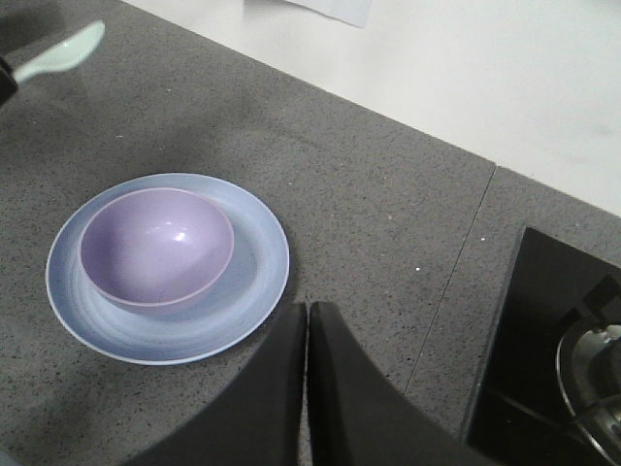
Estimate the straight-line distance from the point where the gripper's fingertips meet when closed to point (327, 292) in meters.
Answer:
0.37

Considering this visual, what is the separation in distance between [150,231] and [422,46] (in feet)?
1.33

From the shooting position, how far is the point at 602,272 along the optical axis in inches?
21.75

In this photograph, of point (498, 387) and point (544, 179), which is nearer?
point (498, 387)

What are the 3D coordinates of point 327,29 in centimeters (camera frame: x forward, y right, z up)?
(67.0, 2.5, 25.9)

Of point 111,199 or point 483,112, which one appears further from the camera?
point 483,112

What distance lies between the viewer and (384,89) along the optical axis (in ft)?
2.25

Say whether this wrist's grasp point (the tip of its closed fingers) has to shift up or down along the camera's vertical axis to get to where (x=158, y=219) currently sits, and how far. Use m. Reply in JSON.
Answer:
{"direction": "up", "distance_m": 0.027}

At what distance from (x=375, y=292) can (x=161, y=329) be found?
0.21 metres

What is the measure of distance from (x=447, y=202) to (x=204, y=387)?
1.196 feet

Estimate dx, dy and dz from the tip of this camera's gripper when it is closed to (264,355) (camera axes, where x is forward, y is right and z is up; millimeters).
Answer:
(-31, -8, 4)

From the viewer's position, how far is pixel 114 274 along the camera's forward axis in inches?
17.32

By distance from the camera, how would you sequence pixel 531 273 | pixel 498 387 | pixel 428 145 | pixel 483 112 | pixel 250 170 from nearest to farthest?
pixel 498 387
pixel 531 273
pixel 250 170
pixel 483 112
pixel 428 145

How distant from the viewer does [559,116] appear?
1.936 feet

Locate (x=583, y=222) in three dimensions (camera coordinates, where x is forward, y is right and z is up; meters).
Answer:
(0.611, 0.344, -0.007)

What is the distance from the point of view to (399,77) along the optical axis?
661 millimetres

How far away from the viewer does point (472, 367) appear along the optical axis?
1.482 ft

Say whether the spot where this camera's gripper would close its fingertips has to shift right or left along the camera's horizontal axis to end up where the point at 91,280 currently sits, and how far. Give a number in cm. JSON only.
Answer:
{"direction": "left", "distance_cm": 17.5}

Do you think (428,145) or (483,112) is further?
(428,145)

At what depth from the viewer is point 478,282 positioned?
0.52 meters

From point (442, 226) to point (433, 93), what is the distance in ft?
0.64

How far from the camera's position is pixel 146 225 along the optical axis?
476 mm

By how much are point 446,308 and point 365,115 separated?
32.7 cm

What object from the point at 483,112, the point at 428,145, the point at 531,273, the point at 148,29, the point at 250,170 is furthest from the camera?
the point at 148,29

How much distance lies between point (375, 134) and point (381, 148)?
29 mm

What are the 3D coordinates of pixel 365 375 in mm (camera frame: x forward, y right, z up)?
(84, 10, -27)

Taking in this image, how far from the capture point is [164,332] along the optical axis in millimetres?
423
